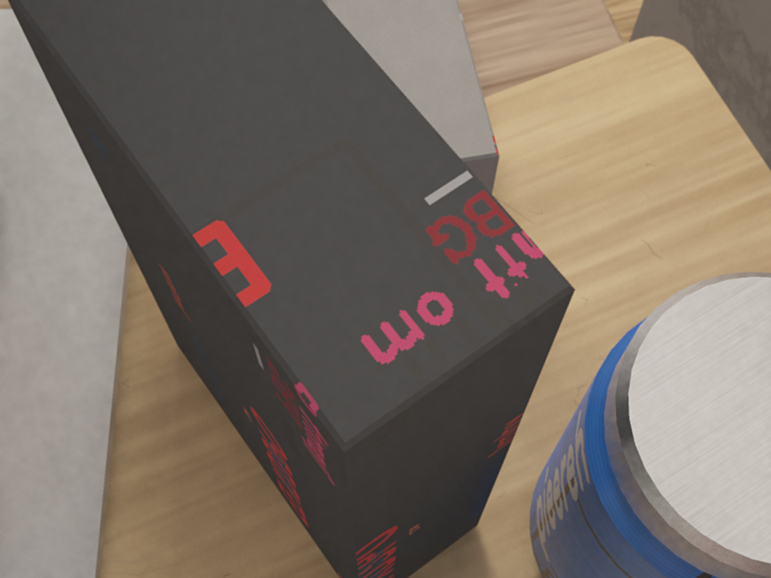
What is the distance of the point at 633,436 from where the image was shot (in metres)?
0.193

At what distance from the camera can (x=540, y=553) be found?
280 millimetres

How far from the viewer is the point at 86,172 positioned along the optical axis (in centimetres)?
33.9

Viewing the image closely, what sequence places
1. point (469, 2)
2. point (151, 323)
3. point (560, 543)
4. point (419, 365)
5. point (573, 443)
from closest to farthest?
point (419, 365), point (573, 443), point (560, 543), point (151, 323), point (469, 2)

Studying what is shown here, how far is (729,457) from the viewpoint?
19.2 centimetres

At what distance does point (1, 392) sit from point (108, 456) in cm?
3.7

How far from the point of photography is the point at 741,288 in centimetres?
20.5

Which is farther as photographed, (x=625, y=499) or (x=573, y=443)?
(x=573, y=443)

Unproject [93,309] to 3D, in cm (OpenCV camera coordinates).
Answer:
(-8.8, 0.6, 32.0)

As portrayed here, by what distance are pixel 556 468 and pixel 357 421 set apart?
121 millimetres

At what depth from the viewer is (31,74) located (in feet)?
1.160

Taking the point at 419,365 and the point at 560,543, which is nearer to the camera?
the point at 419,365

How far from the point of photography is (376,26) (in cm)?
31.4

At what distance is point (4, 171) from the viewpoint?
0.339 m

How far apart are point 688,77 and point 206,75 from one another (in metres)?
0.241

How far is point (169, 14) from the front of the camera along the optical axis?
0.547ft

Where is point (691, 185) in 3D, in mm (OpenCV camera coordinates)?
(99, -34, 344)

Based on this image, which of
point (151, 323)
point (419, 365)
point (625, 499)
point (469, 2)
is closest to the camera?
point (419, 365)

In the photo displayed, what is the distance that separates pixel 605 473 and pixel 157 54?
0.378 feet

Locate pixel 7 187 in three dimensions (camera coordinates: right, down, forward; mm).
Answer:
(-119, -32, 336)

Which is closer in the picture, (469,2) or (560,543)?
(560,543)

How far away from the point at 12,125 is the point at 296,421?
8.76 inches
